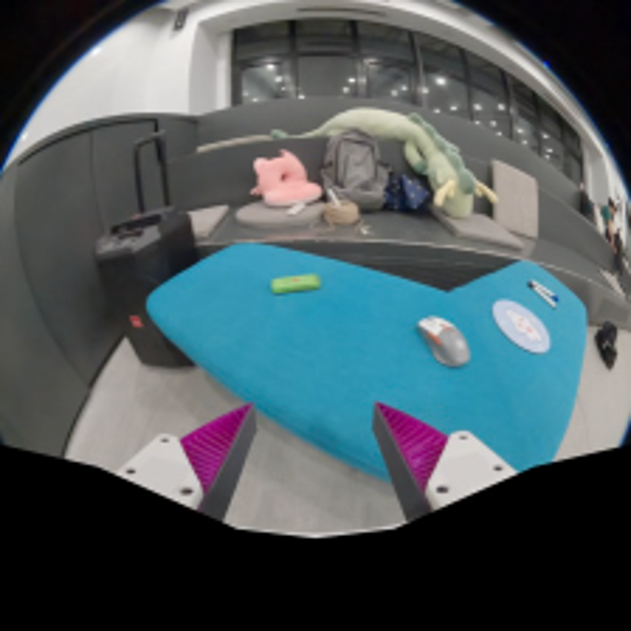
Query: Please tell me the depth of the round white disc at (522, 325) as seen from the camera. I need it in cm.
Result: About 45.1 centimeters.
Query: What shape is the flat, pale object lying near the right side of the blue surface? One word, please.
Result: Round
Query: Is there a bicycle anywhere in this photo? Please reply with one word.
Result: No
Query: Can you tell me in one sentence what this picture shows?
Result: A gripper with two magenta-lined fingers faces a blue padded surface holding a computer mouse, a green object, a round pale disc and a marker-like item, with a black speaker-like box on the left and soft toys and bags on a grey bench behind.
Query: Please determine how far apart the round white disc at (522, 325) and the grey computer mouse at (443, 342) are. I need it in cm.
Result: About 29.8 centimeters.
